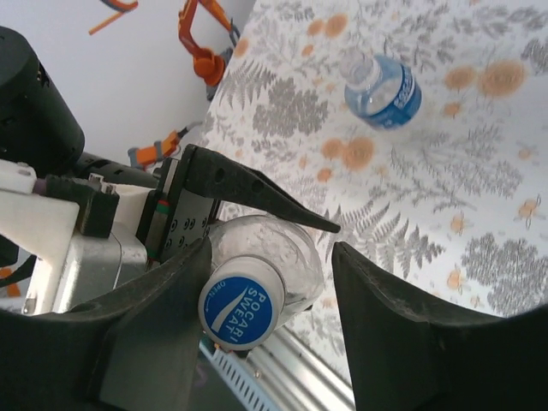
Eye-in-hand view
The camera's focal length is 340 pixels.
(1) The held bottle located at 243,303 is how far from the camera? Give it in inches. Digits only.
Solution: 4.6
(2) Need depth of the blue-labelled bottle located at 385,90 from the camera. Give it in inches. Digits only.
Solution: 11.9
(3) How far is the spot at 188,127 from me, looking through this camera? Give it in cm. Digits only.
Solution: 75.3
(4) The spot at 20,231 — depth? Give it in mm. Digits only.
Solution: 103
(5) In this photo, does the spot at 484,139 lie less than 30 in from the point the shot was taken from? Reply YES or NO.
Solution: YES
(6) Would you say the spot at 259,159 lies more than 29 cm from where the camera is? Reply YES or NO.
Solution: YES
